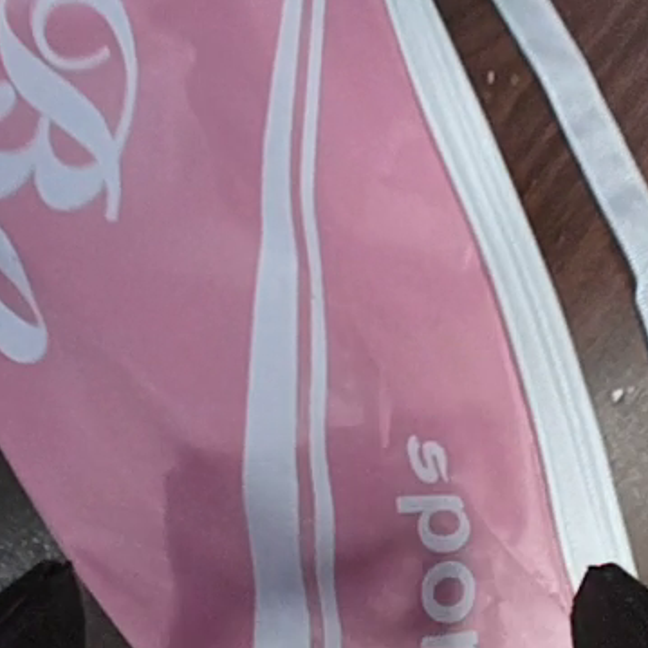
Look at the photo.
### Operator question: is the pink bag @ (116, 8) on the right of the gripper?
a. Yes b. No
b

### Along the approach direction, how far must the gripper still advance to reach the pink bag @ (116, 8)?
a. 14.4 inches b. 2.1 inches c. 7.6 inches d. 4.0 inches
d

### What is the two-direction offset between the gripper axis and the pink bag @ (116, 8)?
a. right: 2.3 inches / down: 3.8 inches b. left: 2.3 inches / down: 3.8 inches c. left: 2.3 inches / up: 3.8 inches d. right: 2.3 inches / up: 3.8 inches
c

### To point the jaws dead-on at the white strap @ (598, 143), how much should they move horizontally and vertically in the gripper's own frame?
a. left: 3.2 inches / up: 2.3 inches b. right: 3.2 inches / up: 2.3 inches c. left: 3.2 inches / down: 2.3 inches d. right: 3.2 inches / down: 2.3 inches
b

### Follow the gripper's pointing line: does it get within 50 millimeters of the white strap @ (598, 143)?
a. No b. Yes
a

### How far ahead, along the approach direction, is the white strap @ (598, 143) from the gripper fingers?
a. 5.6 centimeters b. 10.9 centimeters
b

